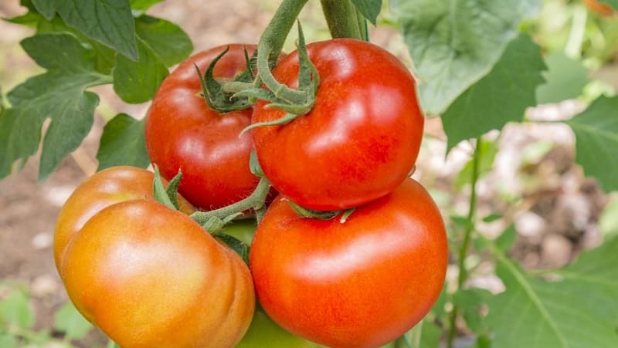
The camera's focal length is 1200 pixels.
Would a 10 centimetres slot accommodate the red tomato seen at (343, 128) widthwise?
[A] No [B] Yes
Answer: B
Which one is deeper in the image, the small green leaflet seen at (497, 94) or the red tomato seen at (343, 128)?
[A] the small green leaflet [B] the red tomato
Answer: A
